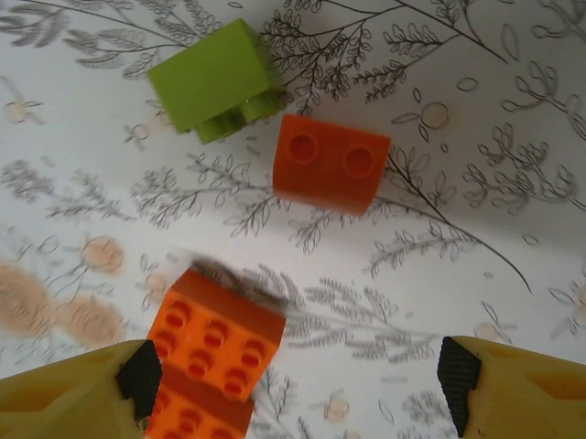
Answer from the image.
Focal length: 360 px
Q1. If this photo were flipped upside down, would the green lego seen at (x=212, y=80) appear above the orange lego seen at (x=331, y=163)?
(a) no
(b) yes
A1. (a)

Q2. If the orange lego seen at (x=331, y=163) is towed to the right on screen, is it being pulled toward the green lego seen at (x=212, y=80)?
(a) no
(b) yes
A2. (a)

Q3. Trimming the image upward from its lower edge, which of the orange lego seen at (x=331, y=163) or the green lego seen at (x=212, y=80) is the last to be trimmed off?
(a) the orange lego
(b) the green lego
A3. (b)

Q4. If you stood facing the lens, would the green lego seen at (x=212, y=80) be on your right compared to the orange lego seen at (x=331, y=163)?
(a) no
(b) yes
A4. (b)

